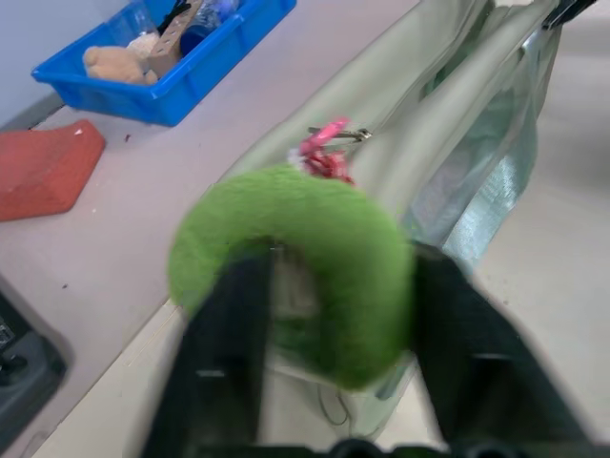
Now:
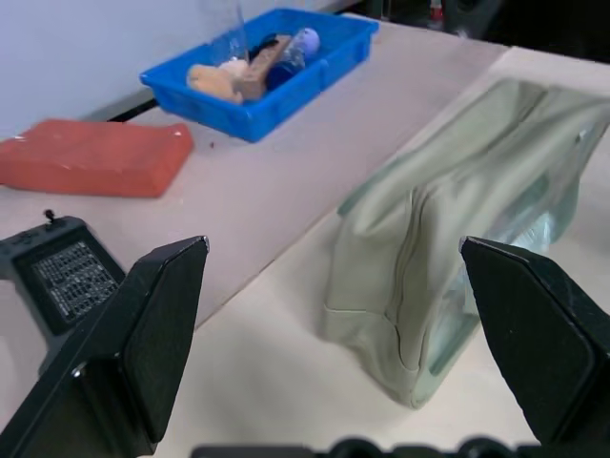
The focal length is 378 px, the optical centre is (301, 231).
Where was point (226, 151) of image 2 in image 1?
[142, 142]
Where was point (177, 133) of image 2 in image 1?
[78, 131]
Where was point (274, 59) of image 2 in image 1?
[186, 25]
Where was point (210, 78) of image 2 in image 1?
[109, 61]
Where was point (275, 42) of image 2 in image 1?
[187, 6]
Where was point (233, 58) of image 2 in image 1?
[142, 33]
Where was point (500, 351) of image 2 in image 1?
on the gripper
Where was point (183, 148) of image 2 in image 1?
[89, 148]
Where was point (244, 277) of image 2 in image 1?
[164, 290]
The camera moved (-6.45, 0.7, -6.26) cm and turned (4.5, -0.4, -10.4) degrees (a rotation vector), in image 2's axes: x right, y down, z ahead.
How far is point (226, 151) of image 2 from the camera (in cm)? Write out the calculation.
Same point in image 1: (142, 142)
Lens distortion: small
With the camera's turn undone = (142, 142) rotated by (-4.5, 0.4, 10.4) degrees = (164, 147)
Disparity in x = 164 - 226 = -62 px
Pixels from centre = 164 - 301 = -137 px
Depth = (focal length × move right - pixels from centre × move ahead) / disparity = (378 × (-6.45) - (-137) × (-6.26)) / (-62) = (-2438.1 - 857.62) / (-62) = -3295.72 / (-62) = 53.2 cm
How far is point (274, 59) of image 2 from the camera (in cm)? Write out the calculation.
Same point in image 1: (186, 25)
Lens distortion: small
With the camera's turn undone = (186, 25) rotated by (-4.5, 0.4, 10.4) degrees = (228, 46)
Disparity in x = 228 - 274 = -46 px
Pixels from centre = 228 - 301 = -73 px
Depth = (focal length × move right - pixels from centre × move ahead) / disparity = (378 × (-6.45) - (-73) × (-6.26)) / (-46) = (-2438.1 - 456.98) / (-46) = -2895.08 / (-46) = 62.9 cm
